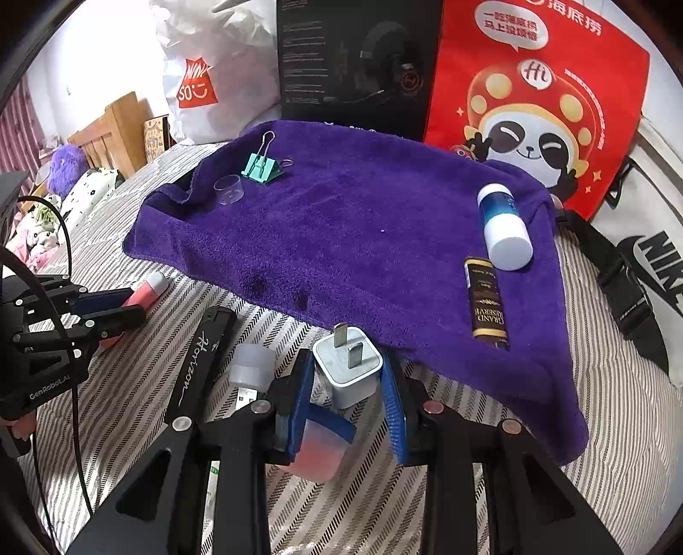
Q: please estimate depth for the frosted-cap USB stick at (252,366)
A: About 0.116 m.
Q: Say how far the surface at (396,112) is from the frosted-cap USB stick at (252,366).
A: About 0.303 m.
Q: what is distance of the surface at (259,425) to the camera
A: About 0.066 m.
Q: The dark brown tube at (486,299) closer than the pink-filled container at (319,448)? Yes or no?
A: No.
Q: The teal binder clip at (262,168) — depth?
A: About 0.233 m.
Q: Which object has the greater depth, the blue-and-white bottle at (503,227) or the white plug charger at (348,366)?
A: The blue-and-white bottle.
